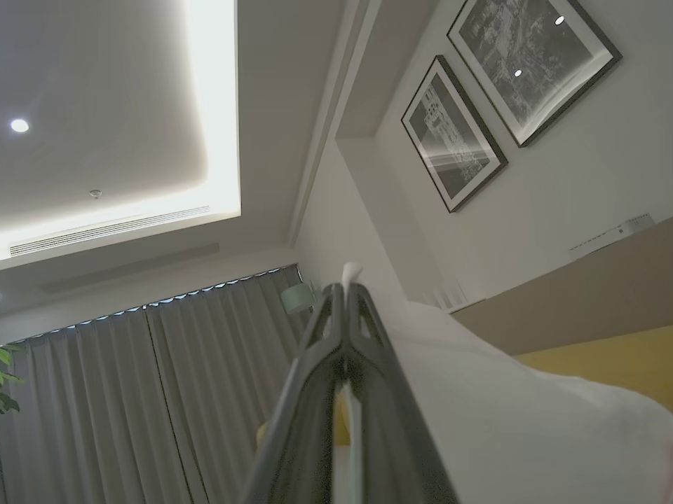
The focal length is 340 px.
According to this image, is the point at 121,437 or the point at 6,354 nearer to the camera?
the point at 6,354

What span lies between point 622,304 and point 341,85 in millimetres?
1668

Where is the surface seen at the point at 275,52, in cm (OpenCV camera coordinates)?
(-30.8, -100.6, 175.9)

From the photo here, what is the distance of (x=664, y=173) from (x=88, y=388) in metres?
3.88

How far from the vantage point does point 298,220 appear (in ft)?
10.74

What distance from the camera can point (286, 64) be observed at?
1844 millimetres

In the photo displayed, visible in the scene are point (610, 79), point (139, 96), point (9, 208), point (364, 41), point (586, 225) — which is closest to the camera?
point (610, 79)

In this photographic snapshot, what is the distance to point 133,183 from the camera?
8.023 ft

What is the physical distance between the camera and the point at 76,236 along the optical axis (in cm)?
256.7

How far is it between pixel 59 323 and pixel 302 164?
8.459 feet

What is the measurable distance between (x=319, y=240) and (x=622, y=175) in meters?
2.15

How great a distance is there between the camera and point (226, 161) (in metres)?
2.51

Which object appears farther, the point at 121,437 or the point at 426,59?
the point at 121,437

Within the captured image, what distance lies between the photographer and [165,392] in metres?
3.00

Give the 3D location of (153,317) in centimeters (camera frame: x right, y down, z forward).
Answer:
(-173.2, 62.3, 323.8)

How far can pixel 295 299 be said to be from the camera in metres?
3.08

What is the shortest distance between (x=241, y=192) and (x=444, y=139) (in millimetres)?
1604

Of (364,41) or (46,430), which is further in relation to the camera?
(46,430)

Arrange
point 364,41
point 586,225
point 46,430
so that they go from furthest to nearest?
point 46,430
point 364,41
point 586,225

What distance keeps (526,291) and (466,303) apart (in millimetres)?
612

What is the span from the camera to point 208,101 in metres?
2.05

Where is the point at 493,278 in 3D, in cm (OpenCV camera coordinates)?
(73.9, 12.4, 159.1)

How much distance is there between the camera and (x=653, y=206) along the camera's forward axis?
3.149 feet
